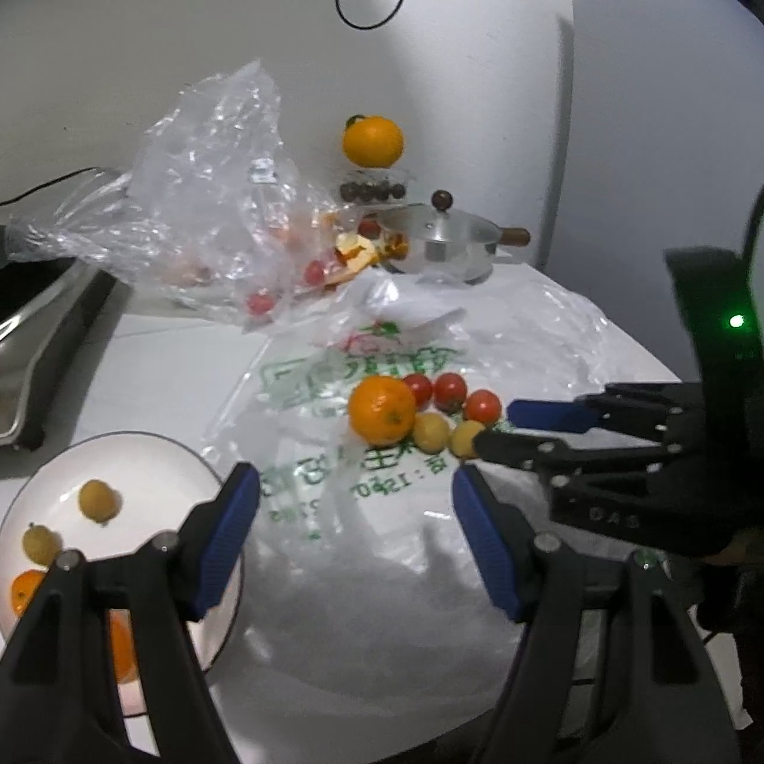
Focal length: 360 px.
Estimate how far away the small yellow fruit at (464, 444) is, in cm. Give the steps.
Physical size: about 2.6 cm
Edge pixels: (460, 458), (472, 420)
Size in pixels = sqrt((472 - 460)^2 + (458 - 420)^2) = 40 px
Distance from the camera = focal length * physical size / size in pixels = 360 * 2.6 / 40 = 23.4 cm
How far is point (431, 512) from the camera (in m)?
0.20
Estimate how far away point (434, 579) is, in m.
0.17
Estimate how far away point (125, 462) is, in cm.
19.6
